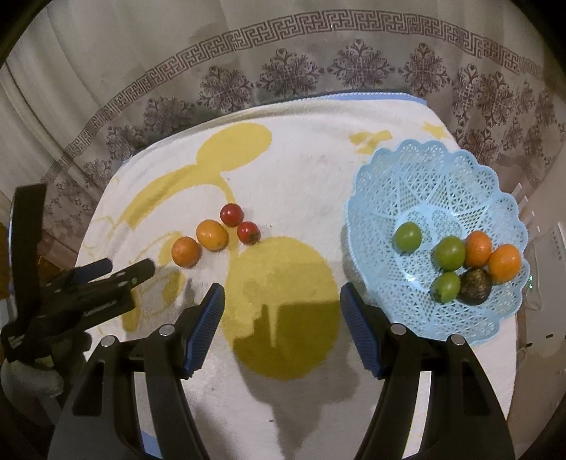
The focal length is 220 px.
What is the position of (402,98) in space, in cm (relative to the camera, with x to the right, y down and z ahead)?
(24.4, -26.7, 32.4)

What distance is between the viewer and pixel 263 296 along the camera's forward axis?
227 mm

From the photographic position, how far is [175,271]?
0.273 metres

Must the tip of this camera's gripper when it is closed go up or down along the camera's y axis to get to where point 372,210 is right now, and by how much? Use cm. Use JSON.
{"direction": "up", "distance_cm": 5.8}

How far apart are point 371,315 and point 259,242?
18.7cm

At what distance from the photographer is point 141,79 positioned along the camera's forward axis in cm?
33.7

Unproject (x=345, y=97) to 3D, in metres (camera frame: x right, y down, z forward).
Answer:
(0.130, -0.267, 0.360)

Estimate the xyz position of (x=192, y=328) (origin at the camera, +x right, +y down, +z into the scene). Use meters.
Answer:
(-0.036, 0.039, 0.077)

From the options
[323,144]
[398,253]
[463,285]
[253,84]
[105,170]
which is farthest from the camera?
[105,170]

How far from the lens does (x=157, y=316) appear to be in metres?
0.247

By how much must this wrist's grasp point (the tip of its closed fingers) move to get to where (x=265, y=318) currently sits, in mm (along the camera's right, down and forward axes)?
(-17, 54, 86)

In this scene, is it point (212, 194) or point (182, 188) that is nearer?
point (212, 194)

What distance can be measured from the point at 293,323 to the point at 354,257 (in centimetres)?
9.8

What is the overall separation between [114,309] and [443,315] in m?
0.272

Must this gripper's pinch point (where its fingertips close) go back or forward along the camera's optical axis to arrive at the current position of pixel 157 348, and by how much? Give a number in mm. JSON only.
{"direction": "back", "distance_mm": 66}

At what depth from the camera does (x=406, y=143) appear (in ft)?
0.645

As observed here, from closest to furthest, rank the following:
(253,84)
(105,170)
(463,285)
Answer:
(463,285), (253,84), (105,170)

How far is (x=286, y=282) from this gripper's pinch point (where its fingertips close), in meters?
0.099

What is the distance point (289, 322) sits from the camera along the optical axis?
206 mm

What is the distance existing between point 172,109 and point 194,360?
0.558 m

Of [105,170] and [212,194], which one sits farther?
[105,170]

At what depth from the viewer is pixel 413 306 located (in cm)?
16.2

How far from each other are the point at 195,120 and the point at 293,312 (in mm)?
506

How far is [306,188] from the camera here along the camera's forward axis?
10.77 inches

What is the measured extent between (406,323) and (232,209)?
0.228 metres

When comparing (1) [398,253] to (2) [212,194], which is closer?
(1) [398,253]

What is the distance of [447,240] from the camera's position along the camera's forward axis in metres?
0.166
